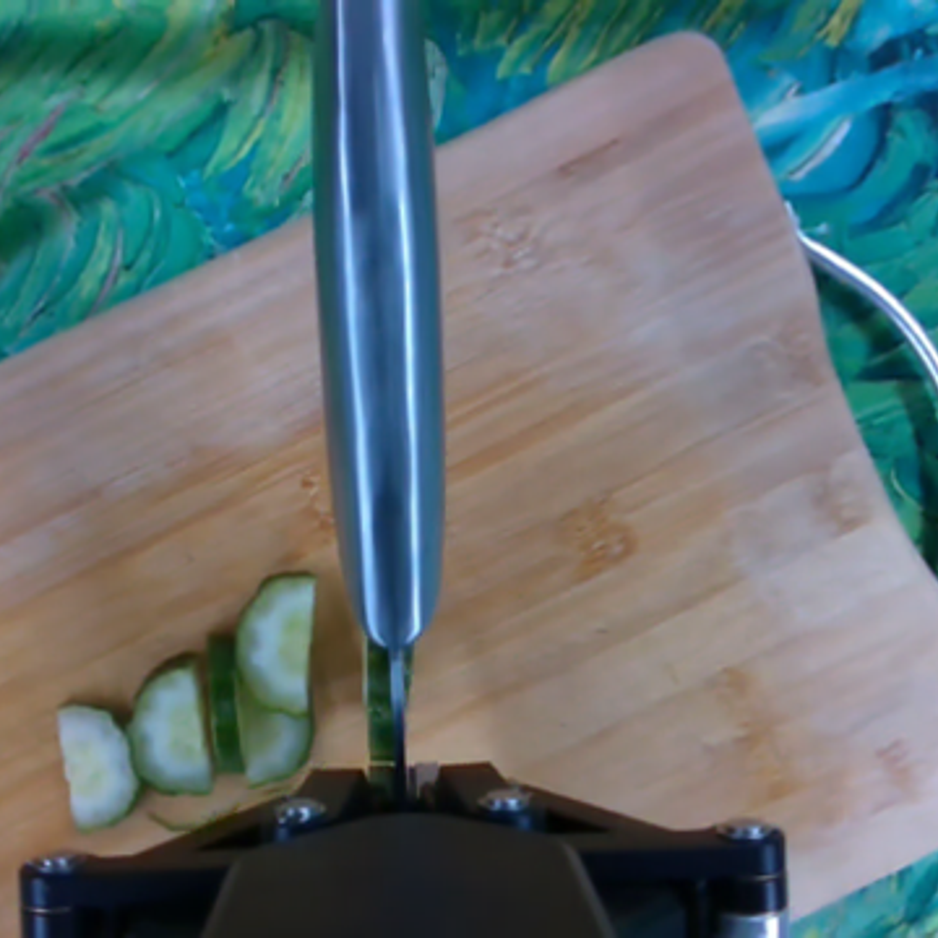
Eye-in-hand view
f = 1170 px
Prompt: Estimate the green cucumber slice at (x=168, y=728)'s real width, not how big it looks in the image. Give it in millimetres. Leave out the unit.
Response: 20

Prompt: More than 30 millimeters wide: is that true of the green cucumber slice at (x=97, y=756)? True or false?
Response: False.

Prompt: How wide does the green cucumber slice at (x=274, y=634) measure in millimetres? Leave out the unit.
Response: 19

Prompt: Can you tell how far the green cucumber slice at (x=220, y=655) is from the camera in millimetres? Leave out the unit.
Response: 307

